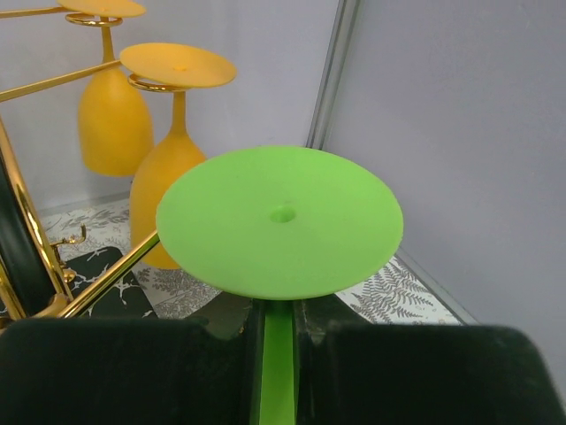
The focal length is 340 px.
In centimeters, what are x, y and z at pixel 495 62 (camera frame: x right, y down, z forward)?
(25.4, -18.7, 41.0)

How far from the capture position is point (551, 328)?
43.0cm

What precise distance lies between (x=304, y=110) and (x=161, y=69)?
0.476 m

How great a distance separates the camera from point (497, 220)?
1.497ft

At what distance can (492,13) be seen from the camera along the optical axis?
0.400 meters

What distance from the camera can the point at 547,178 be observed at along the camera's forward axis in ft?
1.294

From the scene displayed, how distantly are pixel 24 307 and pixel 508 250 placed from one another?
1.679ft

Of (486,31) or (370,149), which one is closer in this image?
(486,31)

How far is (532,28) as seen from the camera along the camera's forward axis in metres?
0.371

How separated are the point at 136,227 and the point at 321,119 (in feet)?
1.578

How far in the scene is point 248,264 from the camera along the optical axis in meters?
0.089

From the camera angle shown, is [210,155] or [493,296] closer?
[493,296]

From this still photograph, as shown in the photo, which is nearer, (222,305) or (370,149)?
(222,305)

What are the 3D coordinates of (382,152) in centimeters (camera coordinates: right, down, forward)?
(16.9, -11.2, 59.6)

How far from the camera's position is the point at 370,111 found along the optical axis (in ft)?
1.949

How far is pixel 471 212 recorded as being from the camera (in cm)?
48.3

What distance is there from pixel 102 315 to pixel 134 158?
17.7 centimetres

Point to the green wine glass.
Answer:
(279, 221)
